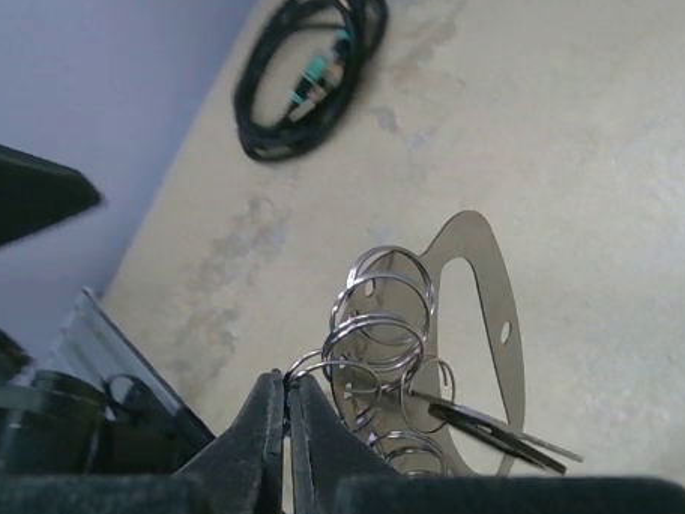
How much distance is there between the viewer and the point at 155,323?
0.583 m

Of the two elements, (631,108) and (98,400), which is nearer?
(631,108)

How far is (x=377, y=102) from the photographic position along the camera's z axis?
0.483m

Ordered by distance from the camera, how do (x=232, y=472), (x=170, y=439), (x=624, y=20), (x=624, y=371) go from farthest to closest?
(x=170, y=439) → (x=624, y=20) → (x=624, y=371) → (x=232, y=472)

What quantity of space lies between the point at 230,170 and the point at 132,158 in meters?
0.149

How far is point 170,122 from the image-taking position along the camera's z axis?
0.692 m

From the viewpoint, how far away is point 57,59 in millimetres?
611

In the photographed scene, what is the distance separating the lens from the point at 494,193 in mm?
379

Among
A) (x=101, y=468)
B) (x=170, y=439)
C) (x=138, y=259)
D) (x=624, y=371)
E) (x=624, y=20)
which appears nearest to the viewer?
(x=624, y=371)

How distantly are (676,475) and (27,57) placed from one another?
23.84 inches

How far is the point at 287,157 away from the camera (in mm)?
532

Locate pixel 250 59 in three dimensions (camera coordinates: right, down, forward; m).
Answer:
(-0.088, -0.186, 0.612)

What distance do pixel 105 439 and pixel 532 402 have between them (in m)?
0.273

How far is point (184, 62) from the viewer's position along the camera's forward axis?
0.685m

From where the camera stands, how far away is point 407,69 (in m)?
0.474

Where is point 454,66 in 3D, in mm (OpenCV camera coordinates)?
(73, -126, 442)

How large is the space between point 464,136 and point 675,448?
0.217 metres

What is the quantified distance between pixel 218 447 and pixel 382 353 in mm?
56

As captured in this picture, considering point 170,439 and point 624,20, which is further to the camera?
point 170,439

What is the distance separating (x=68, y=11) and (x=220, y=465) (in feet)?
2.064

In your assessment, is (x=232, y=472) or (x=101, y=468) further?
(x=101, y=468)

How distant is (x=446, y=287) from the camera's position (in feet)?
1.235

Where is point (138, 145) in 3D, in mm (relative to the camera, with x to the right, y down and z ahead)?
(-216, -118, 679)
